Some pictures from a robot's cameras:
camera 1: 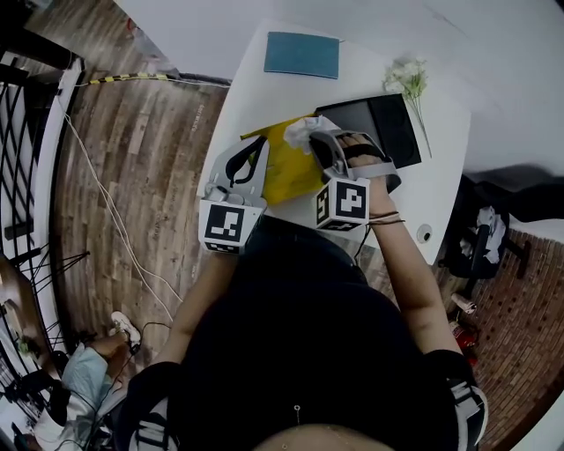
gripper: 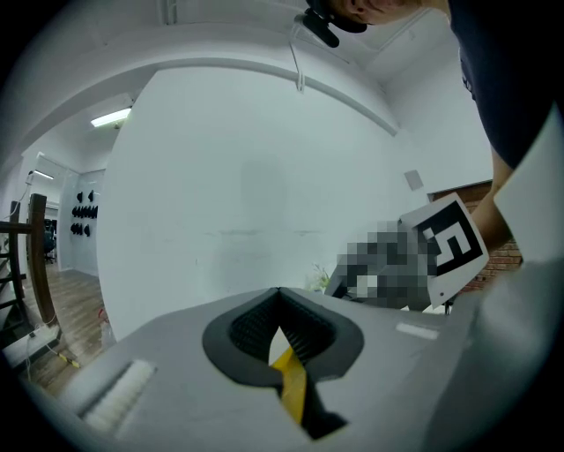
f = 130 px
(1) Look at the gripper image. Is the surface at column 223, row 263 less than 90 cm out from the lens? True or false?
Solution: true
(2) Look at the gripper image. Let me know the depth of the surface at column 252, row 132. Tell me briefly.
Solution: 55.6 cm.
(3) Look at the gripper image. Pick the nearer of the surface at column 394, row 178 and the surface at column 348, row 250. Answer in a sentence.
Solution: The closer one is the surface at column 348, row 250.
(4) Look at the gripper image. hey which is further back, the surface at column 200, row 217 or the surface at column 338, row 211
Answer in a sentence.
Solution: The surface at column 338, row 211 is the more distant one.
